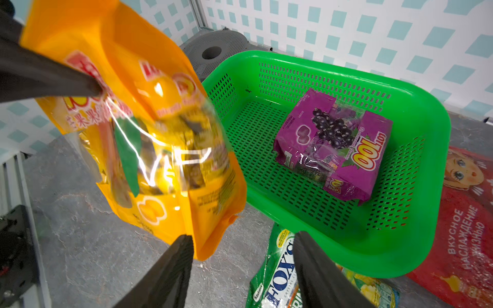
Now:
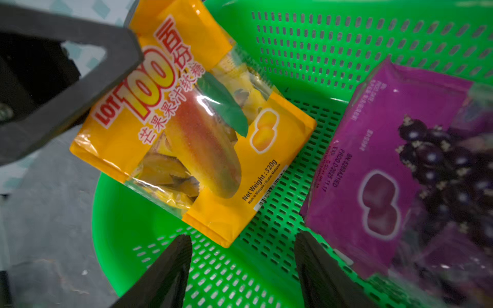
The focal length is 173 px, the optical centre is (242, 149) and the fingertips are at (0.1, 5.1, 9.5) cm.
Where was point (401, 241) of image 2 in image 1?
[309, 146]
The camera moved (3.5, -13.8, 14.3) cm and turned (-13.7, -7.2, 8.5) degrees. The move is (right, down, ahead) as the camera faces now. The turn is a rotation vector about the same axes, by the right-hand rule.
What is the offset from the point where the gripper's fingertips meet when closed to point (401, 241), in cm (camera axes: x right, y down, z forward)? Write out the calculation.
In image 1: (309, 146)
Lens distortion: small
With the camera's turn undone = (309, 146) rotated by (13.7, 7.2, -8.5) degrees = (334, 89)
Disparity in y = 89 − 241 = -152 px
Pixels from centre = 89 − 149 = -60 px
Depth = (focal length × move down − pixels from centre × move ahead) / disparity = (173 × (-13.8) − (-60) × 14.3) / (-152) = (-2387.4 − (-858)) / (-152) = -1529.4 / (-152) = 10.1 cm
Right of the camera ≈ 9.3 cm
Down from the camera ≈ 5.0 cm
From the fingertips = (right, down, depth) − fingertips = (9.3, 5.0, 10.1) − (0.1, 5.1, 9.5) = (9.2, -0.1, 0.6) cm
Between the fingers? no
